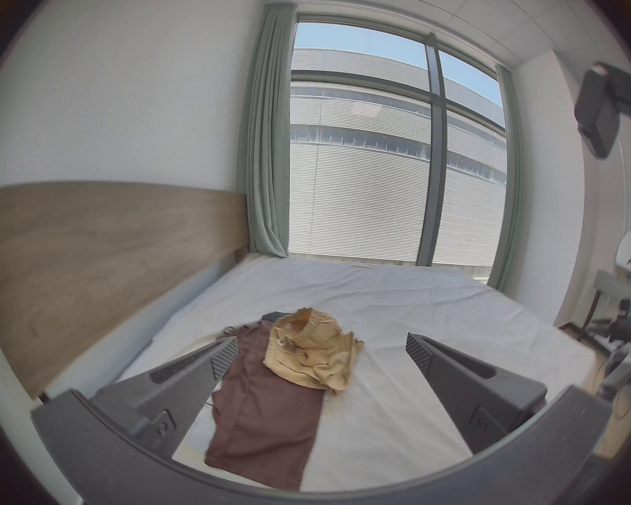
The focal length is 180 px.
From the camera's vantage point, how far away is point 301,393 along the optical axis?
13.84 inches

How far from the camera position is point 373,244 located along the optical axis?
5.223 feet

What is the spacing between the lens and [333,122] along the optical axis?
4.334ft

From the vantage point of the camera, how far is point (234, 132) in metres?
1.085

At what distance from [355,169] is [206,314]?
1449mm

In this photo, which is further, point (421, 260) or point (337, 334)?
point (421, 260)

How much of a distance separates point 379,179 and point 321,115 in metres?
0.742

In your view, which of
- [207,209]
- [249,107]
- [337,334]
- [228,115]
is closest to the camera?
[337,334]

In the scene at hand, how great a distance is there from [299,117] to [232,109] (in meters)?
0.563

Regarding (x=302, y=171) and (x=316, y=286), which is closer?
(x=316, y=286)

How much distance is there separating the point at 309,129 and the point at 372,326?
1.496 m

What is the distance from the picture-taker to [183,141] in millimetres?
600

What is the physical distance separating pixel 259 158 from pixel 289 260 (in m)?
0.793

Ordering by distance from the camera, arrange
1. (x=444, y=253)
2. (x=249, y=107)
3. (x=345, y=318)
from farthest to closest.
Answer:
(x=444, y=253), (x=249, y=107), (x=345, y=318)

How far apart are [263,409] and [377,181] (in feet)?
5.339

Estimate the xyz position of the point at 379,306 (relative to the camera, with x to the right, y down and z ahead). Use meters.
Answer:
(0.302, 0.256, 0.815)

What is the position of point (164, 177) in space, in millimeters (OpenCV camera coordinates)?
(-580, -281, 537)

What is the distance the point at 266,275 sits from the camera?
103.3 centimetres

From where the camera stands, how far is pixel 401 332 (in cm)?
62.2

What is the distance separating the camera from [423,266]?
61.82 inches

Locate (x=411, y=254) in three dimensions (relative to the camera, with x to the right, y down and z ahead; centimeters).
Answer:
(94.5, 2.6, 165.0)

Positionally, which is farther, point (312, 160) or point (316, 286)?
point (312, 160)

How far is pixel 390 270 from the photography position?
1358 millimetres
